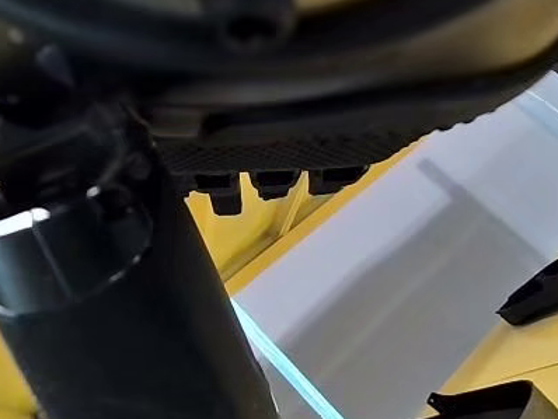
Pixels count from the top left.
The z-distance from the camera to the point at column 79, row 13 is 4.7 centimetres.
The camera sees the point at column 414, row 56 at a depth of 5.7 centimetres.
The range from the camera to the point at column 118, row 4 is 4.8 centimetres.
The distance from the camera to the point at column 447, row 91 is 6.3 centimetres.
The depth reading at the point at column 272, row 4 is 4.9 centimetres.
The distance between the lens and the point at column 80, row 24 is 4.8 centimetres.
